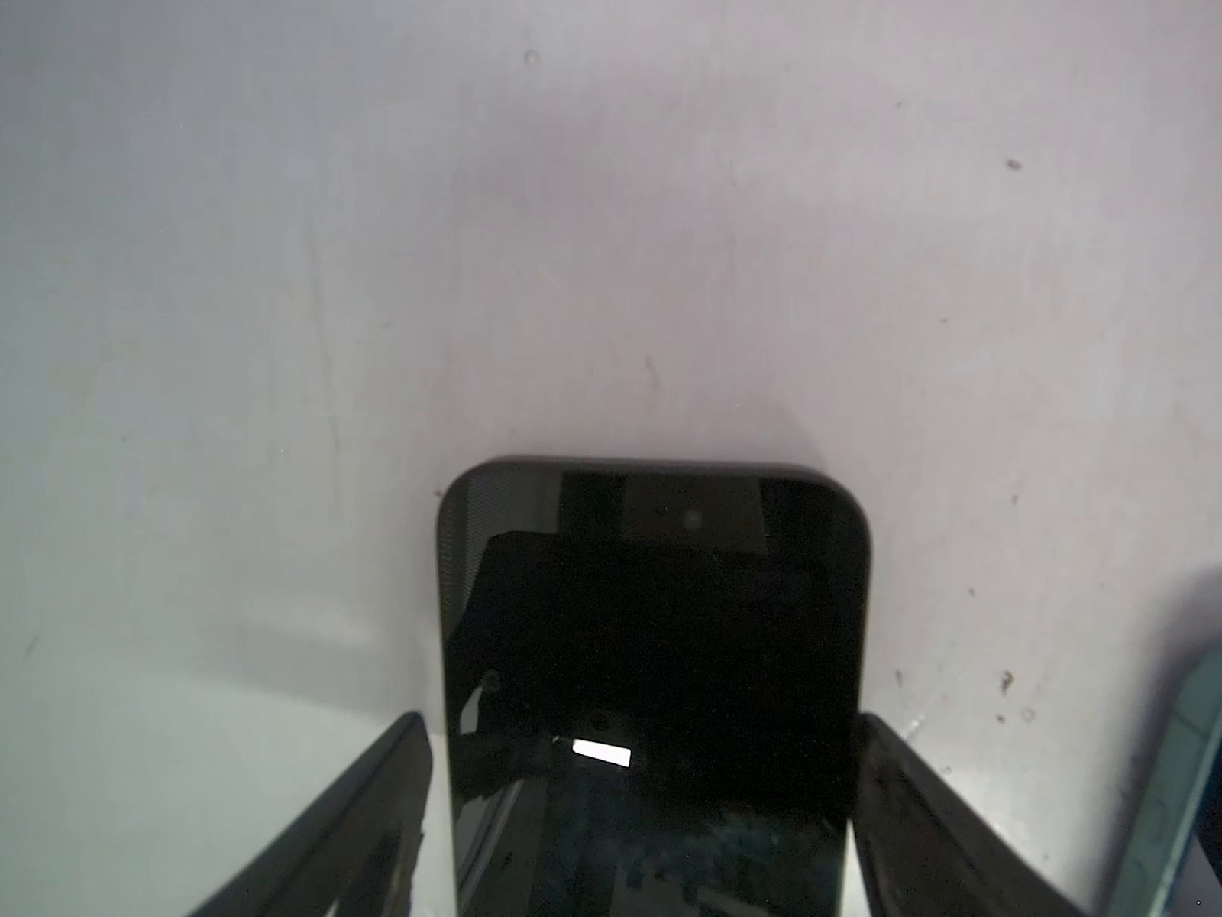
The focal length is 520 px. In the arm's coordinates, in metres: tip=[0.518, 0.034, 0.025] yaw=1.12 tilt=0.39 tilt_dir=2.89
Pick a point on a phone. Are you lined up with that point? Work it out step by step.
Phone: at (654, 597)
Going straight down, the gripper lands at: (640, 750)
Gap right in the image ~ 0.003 m
Gap up in the image ~ 0.028 m
Image right, in the arm's axes = (cos(yaw), sin(yaw)) = (cos(1.12), sin(1.12)) = (0.436, 0.900)
Image up, in the arm's axes = (-sin(yaw), cos(yaw)) = (-0.900, 0.436)
Move = gap right * image right + gap up * image up = 0.003 * (0.436, 0.900) + 0.028 * (-0.900, 0.436) = (-0.024, 0.015) m
Target = tip + move = (0.518, 0.034) + (-0.024, 0.015) = (0.494, 0.049) m
Length of the move = sqrt((-0.024)**2 + 0.015**2) = 0.028 m
Lined up (within 0.02 m)? 0.028 >= 0.02, so no
